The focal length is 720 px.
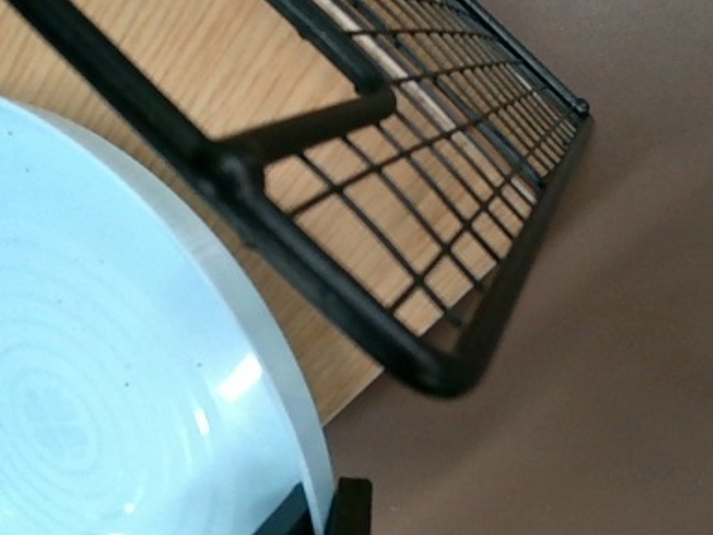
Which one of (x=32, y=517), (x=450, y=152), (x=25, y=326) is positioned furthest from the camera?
(x=32, y=517)

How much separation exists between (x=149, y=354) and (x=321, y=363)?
4.4cm

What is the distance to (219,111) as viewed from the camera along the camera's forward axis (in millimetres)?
164

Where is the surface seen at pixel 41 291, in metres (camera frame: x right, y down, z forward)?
(-0.082, 0.006, 0.188)

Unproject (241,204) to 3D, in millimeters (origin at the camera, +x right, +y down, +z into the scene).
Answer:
(-10, -6, 64)

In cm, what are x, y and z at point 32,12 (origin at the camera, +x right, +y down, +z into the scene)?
(-3.0, -2.3, 6.6)

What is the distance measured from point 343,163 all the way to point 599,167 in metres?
0.180

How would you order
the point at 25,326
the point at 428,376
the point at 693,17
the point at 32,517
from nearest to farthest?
the point at 428,376 → the point at 25,326 → the point at 32,517 → the point at 693,17

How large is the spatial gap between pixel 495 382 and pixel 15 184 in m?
0.231

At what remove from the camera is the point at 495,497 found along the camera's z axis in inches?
13.83

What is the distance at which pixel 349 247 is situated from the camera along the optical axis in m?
0.164

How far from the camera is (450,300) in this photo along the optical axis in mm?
148

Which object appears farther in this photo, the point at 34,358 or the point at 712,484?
the point at 712,484

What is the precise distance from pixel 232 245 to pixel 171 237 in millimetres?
32

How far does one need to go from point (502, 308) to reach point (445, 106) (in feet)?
0.228

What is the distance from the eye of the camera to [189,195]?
0.176 m

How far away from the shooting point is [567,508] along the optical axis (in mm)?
339

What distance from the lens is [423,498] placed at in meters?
0.366

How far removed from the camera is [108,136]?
0.578 ft

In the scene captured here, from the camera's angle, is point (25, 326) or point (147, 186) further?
point (25, 326)

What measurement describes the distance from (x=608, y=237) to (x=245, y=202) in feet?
0.854

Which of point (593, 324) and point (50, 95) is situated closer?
point (50, 95)

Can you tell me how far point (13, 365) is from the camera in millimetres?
206
